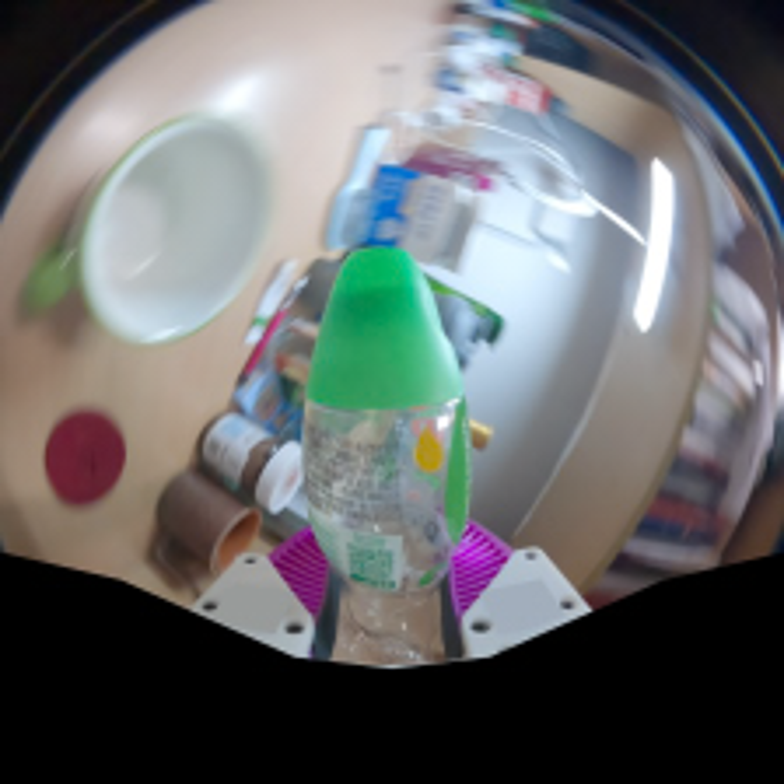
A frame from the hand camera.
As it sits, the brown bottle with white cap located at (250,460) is 10 cm tall.
